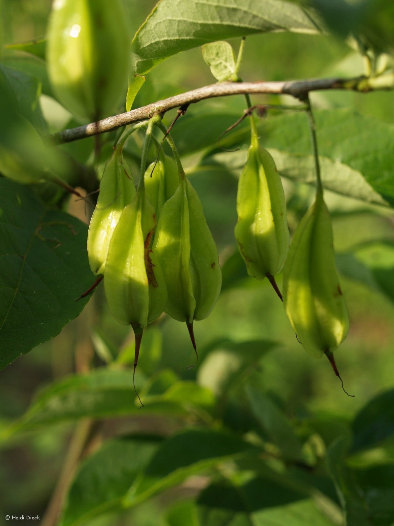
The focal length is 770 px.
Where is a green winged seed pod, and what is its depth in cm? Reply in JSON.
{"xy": [134, 272], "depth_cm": 16.5}
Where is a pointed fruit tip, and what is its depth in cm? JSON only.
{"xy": [136, 355], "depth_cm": 16.6}
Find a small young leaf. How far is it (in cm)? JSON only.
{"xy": [220, 60], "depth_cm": 18.6}
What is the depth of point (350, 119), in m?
0.217
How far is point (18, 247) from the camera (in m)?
0.192
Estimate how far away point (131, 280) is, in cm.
16.5
